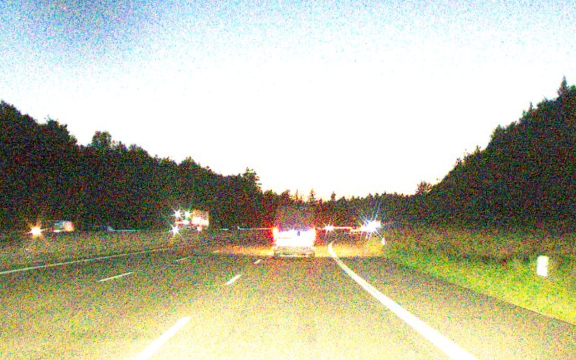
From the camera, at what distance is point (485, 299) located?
24.8m

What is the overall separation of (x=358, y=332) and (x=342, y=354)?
312cm

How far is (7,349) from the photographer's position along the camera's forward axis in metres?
13.5

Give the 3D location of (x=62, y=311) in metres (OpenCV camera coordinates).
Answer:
(-4.00, 2.23, 19.23)

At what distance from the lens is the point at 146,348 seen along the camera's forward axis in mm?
13770

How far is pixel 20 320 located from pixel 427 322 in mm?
6720

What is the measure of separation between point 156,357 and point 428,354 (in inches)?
136

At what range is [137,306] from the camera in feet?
68.5

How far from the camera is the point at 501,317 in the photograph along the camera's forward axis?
19.2 metres

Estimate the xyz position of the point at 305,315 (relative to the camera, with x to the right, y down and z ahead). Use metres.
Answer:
(0.32, 2.31, 19.27)

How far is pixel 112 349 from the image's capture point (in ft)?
44.9

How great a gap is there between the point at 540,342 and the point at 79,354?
639 centimetres

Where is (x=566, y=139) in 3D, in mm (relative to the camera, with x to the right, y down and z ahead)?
(17395, -2401, 67383)

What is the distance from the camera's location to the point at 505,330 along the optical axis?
1695 cm

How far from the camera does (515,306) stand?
22.2 meters

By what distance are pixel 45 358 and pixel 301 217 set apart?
38514 millimetres

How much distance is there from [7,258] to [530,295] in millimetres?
21928

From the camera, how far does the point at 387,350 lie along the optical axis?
13.9 m
